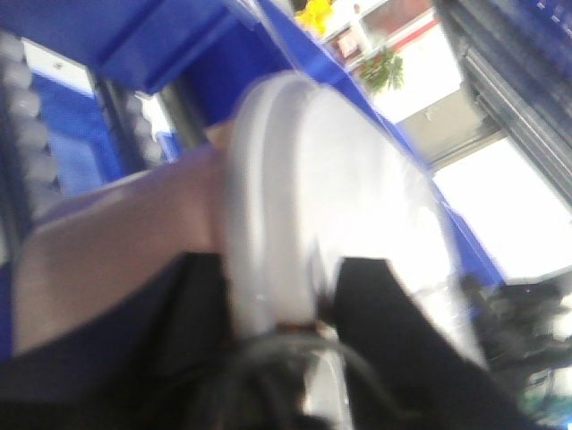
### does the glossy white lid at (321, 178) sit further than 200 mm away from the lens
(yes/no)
No.

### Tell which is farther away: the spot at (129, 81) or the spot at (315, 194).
spot at (129, 81)

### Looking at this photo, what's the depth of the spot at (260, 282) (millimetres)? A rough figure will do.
110

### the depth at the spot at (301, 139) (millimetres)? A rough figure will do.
128

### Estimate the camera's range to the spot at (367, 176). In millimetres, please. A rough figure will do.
171

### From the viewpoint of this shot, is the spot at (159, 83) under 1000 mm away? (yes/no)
Yes.

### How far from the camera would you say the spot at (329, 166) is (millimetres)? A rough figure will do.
142

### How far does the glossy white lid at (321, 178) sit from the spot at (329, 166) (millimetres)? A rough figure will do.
10

